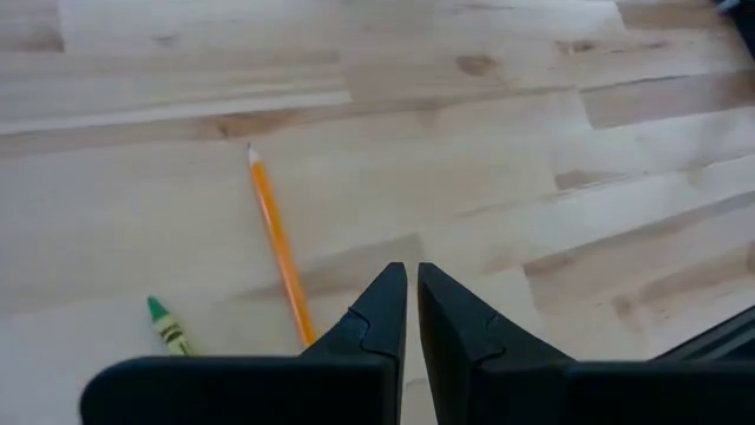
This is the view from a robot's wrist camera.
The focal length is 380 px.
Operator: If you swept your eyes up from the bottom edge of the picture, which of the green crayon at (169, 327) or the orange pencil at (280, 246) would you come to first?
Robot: The green crayon
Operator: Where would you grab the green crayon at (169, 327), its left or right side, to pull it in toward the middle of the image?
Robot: Right
